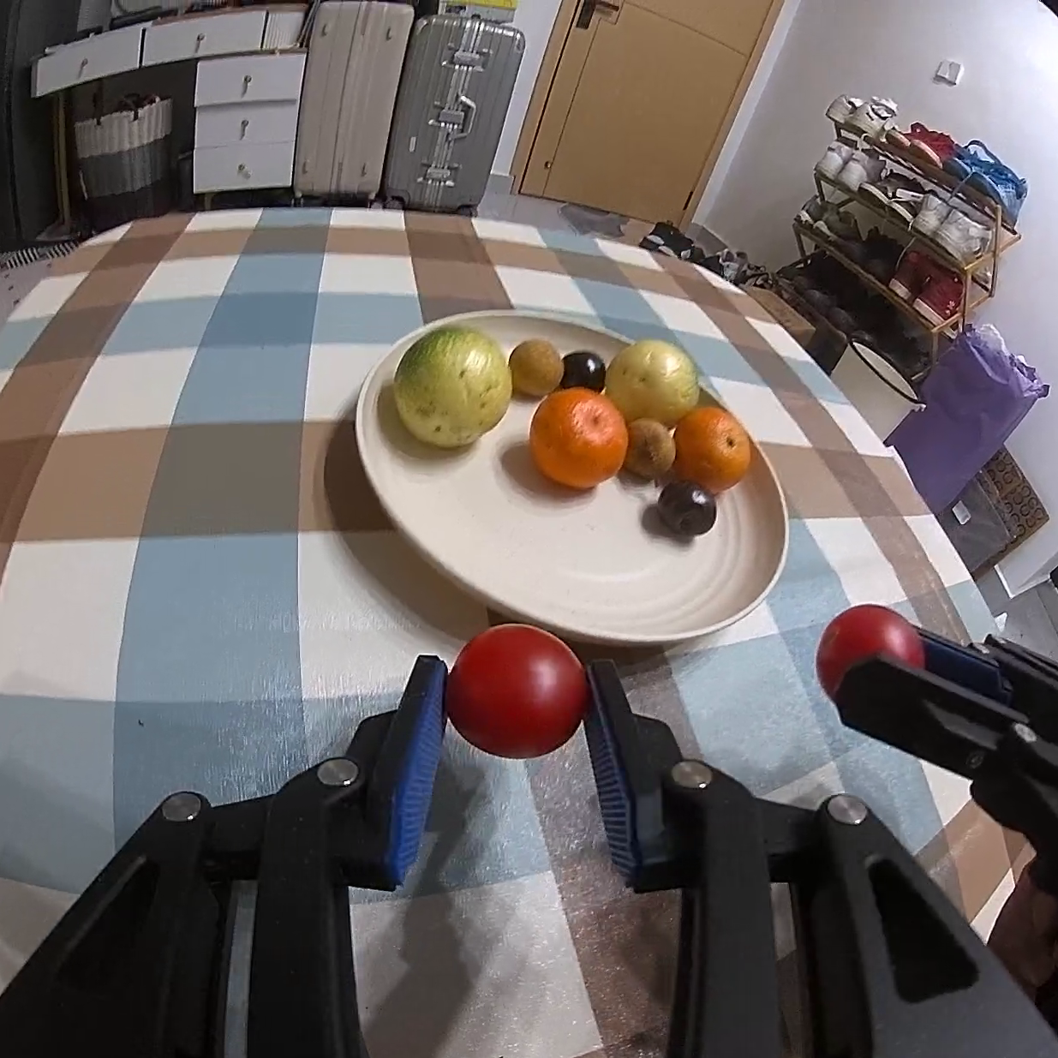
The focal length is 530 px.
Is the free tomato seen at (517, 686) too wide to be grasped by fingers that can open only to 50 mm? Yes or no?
No.
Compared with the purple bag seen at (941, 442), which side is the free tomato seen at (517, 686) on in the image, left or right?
Left.
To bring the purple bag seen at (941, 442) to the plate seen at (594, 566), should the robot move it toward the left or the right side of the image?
Left.
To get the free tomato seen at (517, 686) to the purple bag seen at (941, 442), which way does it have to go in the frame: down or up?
Up.
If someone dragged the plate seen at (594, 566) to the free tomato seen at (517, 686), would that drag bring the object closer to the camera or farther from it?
Closer.
